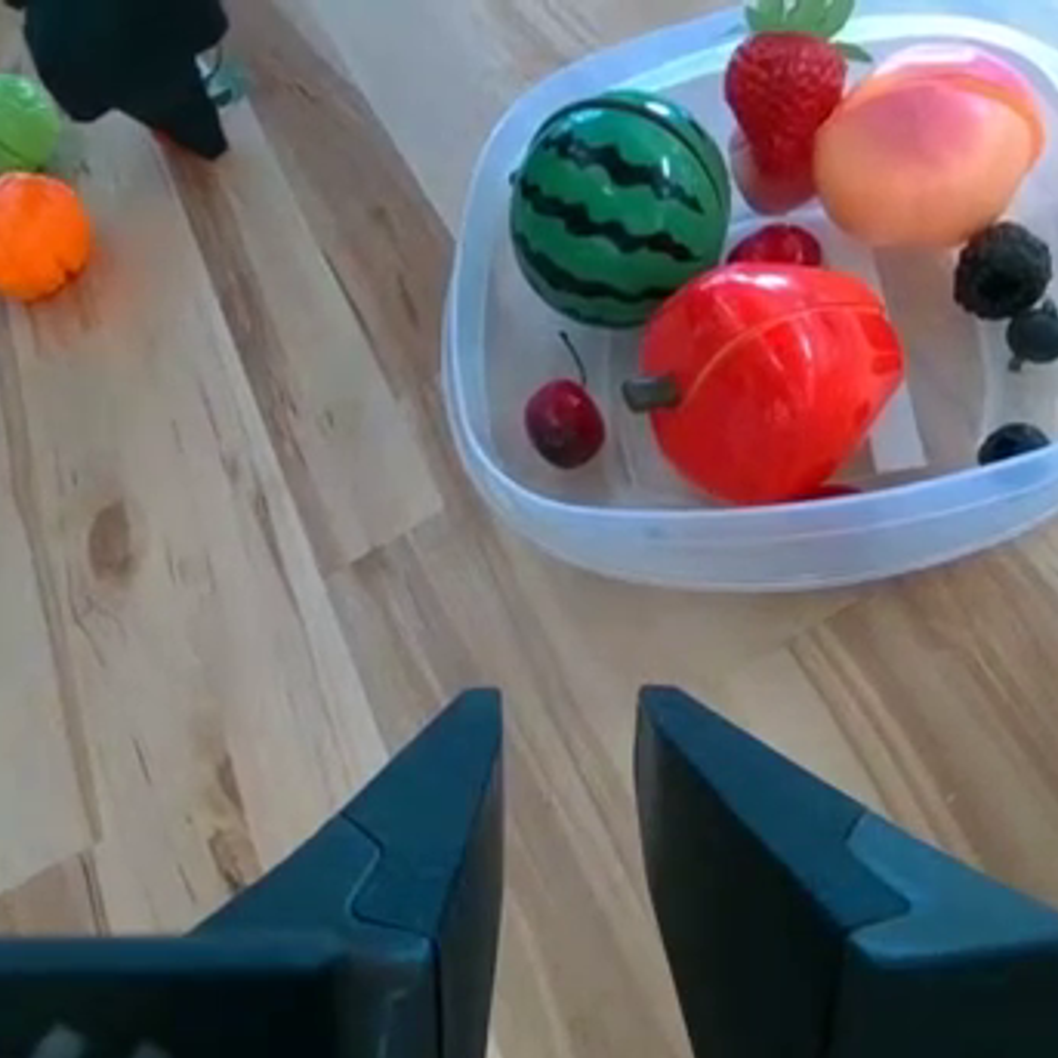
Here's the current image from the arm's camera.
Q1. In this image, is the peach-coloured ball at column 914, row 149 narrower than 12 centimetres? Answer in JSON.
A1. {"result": true}

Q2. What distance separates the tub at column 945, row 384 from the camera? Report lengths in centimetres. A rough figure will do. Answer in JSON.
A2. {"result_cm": 27}

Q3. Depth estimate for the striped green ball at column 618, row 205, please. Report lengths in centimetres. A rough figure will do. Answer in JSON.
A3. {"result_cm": 27}

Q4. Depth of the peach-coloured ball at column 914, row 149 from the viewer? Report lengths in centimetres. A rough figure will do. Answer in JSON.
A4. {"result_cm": 26}

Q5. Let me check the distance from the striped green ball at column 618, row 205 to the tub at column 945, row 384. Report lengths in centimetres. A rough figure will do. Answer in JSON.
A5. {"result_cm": 10}

